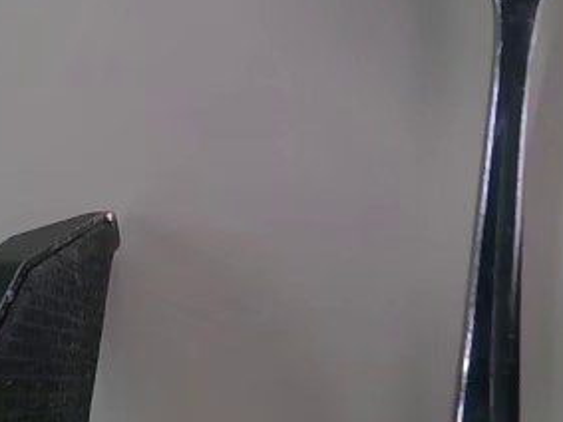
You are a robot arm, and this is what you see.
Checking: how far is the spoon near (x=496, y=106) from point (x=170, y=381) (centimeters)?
5.5 cm or so.
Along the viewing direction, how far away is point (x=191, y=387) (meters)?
0.103 m from the camera.
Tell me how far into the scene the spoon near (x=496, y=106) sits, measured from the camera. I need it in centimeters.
Somewhere near 10.0 cm.
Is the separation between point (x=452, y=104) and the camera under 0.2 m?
Yep.
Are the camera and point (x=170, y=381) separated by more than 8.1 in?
Nope.
